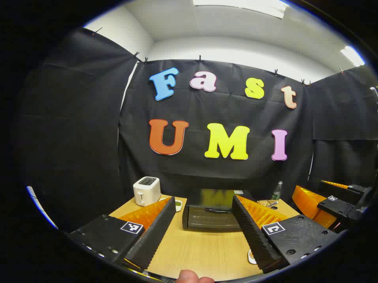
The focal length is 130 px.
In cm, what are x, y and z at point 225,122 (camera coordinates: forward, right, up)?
(87.4, 25.8, 16.3)

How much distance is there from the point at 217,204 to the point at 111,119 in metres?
0.88

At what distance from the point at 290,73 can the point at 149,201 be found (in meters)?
1.72

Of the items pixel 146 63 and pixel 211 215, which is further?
pixel 146 63

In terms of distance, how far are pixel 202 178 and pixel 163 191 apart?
33.3 cm

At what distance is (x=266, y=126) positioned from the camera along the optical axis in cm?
81.7

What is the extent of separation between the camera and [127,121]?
874 mm

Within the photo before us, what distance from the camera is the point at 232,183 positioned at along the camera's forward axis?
0.83 m

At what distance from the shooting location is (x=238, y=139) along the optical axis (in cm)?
85.5

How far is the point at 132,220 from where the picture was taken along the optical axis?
7.8 centimetres

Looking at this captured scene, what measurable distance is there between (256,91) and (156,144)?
938 mm

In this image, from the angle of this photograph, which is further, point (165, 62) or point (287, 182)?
point (165, 62)

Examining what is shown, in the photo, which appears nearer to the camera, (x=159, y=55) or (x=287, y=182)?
(x=287, y=182)

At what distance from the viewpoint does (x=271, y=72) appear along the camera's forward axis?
831mm

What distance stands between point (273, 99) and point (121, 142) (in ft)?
4.17

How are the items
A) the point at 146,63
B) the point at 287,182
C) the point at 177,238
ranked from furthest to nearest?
the point at 146,63 → the point at 287,182 → the point at 177,238

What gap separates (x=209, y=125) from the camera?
2.905 feet

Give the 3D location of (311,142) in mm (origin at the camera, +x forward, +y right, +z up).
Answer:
(668, 996, 6)

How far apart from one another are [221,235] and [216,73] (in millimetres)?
1225

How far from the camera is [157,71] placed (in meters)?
0.92

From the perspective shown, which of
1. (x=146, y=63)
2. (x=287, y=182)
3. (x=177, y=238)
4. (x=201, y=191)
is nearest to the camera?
(x=177, y=238)

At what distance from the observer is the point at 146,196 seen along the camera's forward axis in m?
0.59

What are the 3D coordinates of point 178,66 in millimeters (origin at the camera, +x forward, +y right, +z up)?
(917, -120, 746)
